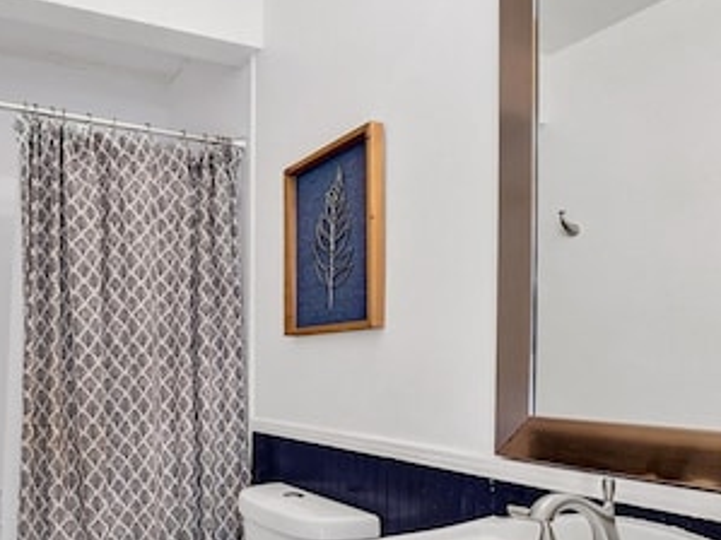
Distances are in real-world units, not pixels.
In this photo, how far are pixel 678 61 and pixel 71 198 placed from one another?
1.41 m

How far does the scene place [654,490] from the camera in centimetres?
101

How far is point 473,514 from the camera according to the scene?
49.7 inches

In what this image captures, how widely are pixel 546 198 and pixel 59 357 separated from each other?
49.7 inches

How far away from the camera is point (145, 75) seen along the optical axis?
2.82 metres

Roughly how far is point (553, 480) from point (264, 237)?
3.83 ft

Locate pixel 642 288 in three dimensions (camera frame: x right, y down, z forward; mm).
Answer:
(406, 35, 1105)

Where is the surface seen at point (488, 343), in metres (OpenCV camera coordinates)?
(0.23, 0.14, 1.31)

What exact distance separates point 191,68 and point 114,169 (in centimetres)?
91

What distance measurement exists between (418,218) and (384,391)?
1.29ft

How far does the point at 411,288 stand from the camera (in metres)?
1.50

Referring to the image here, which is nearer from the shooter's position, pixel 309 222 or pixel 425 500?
pixel 425 500

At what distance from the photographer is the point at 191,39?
2.05 m

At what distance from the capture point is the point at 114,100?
9.07 feet

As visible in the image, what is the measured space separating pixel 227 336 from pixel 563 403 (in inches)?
43.5

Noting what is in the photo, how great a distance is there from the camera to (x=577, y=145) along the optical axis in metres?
1.21

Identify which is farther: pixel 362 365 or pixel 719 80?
pixel 362 365

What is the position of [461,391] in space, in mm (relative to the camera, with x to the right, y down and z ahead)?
(187, 242, 1342)

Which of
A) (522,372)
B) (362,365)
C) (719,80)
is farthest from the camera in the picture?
(362,365)

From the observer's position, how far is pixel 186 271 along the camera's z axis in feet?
6.40

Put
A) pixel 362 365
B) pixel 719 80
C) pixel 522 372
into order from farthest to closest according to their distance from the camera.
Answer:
pixel 362 365 → pixel 522 372 → pixel 719 80

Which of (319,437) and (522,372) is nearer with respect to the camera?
(522,372)

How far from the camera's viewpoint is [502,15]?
133 cm
